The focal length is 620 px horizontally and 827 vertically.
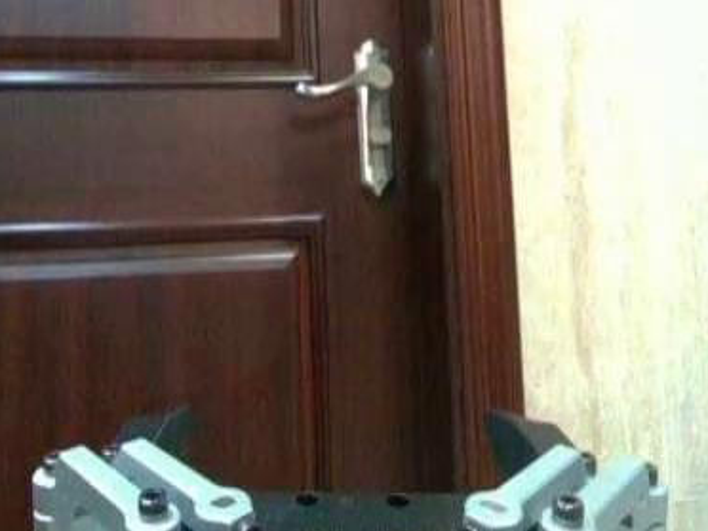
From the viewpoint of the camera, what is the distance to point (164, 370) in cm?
71.4

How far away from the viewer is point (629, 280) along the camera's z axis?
2.457ft

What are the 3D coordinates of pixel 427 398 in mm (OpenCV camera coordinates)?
(88, 121, 772)

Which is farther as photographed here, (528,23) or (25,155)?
(528,23)

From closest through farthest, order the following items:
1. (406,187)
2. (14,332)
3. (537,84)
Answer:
(14,332), (537,84), (406,187)

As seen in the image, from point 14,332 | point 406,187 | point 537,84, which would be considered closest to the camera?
point 14,332

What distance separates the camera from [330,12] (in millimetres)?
783

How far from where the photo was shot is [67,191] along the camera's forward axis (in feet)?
2.263

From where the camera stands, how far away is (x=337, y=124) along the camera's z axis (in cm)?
77.6

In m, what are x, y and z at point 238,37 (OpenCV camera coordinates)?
(-0.144, -0.214, 0.750)

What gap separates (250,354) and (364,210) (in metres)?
0.195

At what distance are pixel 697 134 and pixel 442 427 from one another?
41.5 cm

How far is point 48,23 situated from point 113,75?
0.088m

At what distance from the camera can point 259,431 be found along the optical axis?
2.433 feet

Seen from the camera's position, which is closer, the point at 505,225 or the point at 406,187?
the point at 505,225

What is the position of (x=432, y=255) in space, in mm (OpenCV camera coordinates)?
(93, -10, 745)

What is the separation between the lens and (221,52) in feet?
2.437

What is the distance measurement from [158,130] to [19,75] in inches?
6.54

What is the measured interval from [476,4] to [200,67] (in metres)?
0.333

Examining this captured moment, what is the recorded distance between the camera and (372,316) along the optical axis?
2.547 ft

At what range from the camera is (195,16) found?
73.7 cm

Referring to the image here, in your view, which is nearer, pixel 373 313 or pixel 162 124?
pixel 162 124

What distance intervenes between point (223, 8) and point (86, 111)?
19.2 centimetres
